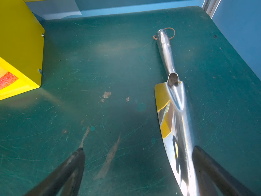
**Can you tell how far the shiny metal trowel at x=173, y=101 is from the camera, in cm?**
17.2 cm

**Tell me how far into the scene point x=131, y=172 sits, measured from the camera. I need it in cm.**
15.7 cm

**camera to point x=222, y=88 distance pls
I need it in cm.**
19.9 cm

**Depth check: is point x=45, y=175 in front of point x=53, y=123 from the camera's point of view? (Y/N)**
Y

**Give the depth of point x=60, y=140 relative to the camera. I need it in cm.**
18.3 cm

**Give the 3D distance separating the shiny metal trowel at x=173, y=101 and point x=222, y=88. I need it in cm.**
11.3 cm

